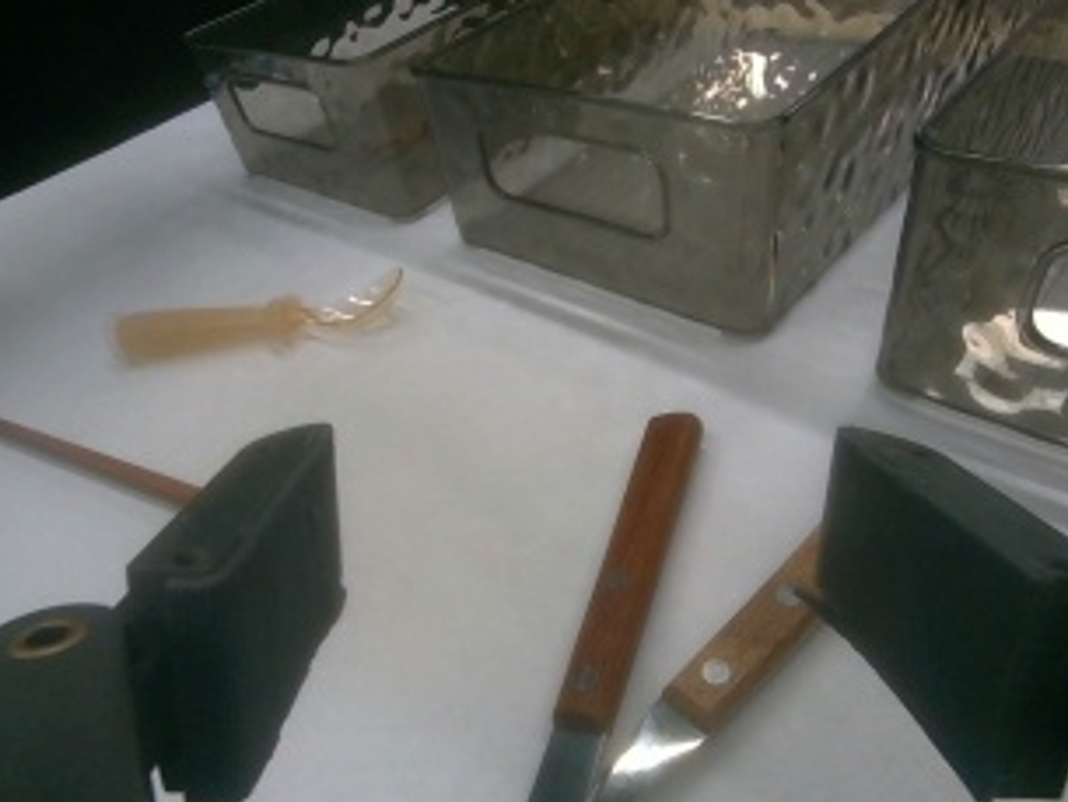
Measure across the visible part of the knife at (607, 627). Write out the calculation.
True span ≈ 1.3 cm
Edges: (585, 620), (639, 637)
Span in pixels = sqrt((639 - 585)^2 + (637 - 620)^2) = 57 px
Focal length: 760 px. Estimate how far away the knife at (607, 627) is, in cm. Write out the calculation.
Depth = focal length * true span / span in pixels = 760 * 1.3 / 57 = 17.3 cm
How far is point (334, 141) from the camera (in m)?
0.359
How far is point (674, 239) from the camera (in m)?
0.250
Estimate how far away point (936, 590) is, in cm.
7.8
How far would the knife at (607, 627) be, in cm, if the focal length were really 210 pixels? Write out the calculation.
Depth = focal length * true span / span in pixels = 210 * 1.3 / 57 = 4.8 cm
